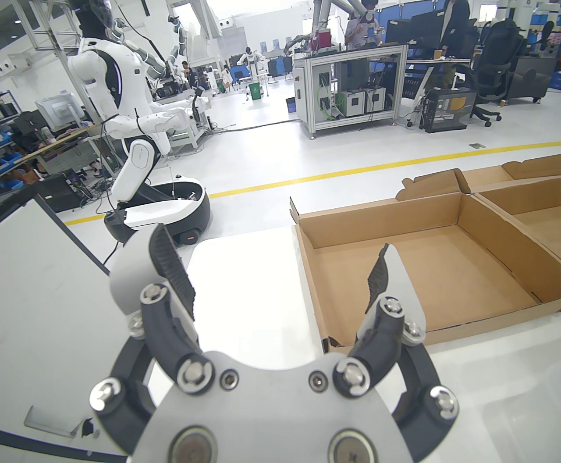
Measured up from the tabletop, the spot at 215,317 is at 0.0 cm.
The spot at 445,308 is 2.0 cm above the tabletop.
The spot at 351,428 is 24.2 cm above the tabletop.
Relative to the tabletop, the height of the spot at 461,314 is 2.1 cm.
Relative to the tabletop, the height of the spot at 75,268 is 3.2 cm.
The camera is 31.5 cm above the tabletop.
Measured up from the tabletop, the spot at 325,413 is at 24.3 cm.
